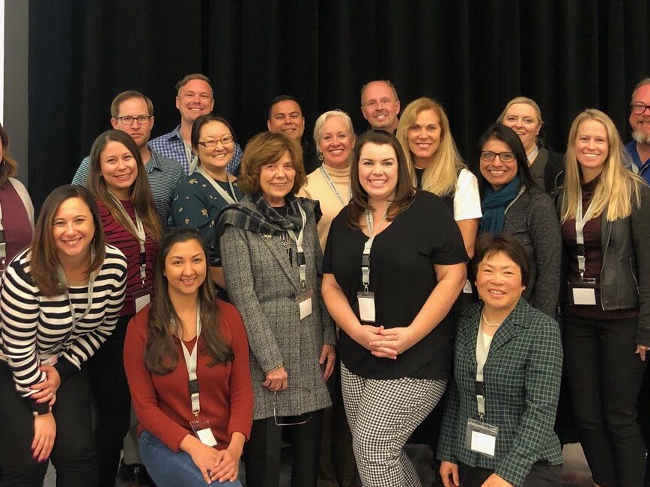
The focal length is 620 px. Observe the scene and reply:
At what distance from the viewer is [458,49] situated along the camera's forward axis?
390 cm

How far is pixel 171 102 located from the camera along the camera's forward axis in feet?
12.3

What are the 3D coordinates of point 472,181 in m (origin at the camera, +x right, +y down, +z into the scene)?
(0.59, -0.25, 2.49)

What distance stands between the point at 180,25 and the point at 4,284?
2.16 m

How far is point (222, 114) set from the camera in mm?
3741

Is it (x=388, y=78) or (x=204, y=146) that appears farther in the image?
(x=388, y=78)

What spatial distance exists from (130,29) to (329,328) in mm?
2270

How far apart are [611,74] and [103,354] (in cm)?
349

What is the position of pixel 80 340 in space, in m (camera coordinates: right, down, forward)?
(-0.90, 0.35, 2.28)

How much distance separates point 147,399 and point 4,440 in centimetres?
49

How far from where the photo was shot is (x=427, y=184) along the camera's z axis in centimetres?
254

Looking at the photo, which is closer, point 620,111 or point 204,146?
point 204,146

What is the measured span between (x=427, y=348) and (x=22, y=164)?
8.95 feet

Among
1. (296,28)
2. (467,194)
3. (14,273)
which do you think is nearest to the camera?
(14,273)

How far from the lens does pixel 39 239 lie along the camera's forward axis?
2079mm

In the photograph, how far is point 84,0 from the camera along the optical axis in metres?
3.54

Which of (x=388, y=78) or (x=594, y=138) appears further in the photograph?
(x=388, y=78)

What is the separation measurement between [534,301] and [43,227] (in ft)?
6.11

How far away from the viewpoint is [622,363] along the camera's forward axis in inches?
98.4

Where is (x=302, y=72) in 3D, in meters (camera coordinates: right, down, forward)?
(-0.14, -1.05, 3.81)

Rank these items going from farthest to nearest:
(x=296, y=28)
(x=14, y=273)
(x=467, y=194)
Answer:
1. (x=296, y=28)
2. (x=467, y=194)
3. (x=14, y=273)

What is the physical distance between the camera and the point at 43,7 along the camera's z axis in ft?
11.6

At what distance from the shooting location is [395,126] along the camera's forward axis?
11.0 ft
